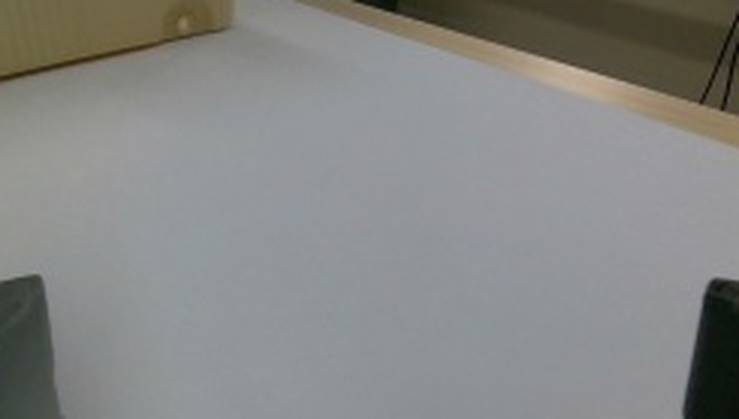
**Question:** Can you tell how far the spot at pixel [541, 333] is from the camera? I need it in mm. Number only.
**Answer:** 254

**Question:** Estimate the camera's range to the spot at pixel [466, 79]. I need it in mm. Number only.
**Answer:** 473

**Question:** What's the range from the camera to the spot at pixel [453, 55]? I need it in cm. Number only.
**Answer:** 51.7

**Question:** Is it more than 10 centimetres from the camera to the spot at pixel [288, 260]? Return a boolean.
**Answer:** true

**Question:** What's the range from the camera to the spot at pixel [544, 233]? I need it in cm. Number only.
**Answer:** 31.2

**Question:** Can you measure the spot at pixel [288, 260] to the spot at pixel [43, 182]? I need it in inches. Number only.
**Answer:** 5.8

